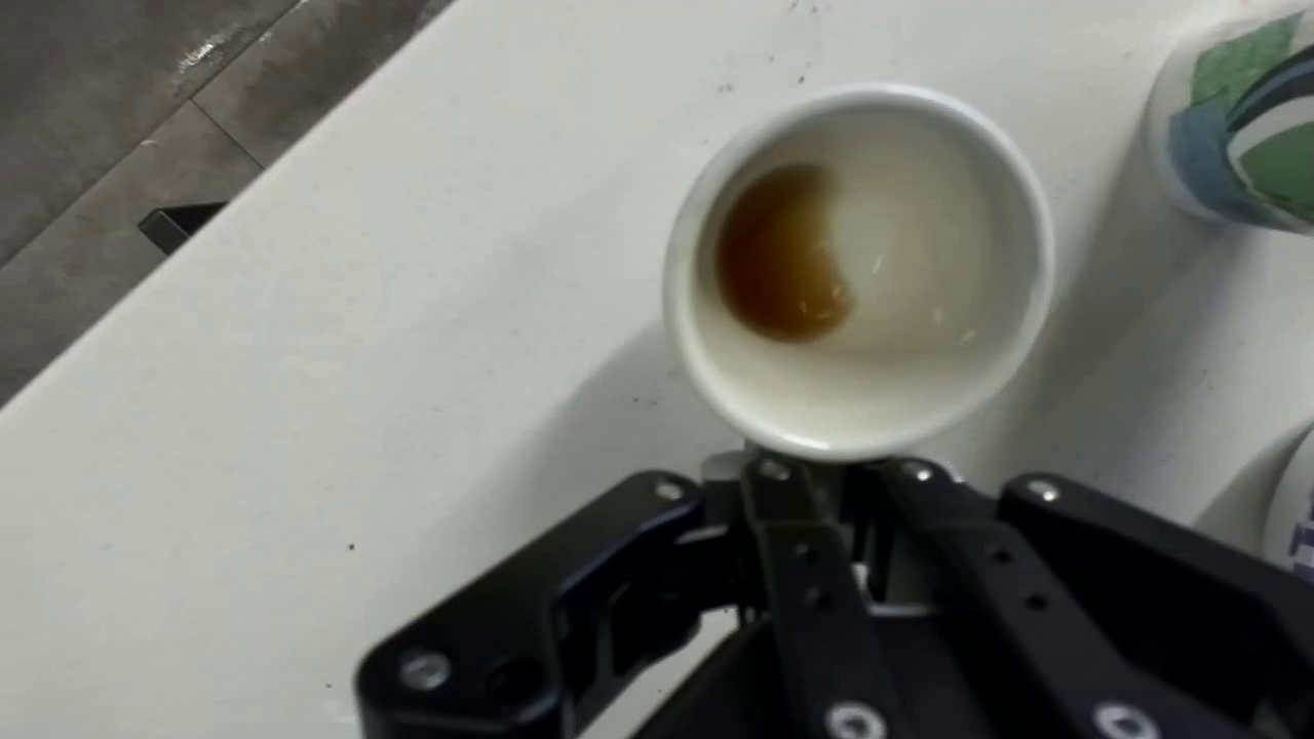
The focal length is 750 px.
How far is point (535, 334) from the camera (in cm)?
19.1
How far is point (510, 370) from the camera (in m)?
0.191
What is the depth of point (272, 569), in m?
0.188
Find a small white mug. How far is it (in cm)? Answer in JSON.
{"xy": [941, 239], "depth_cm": 14.3}
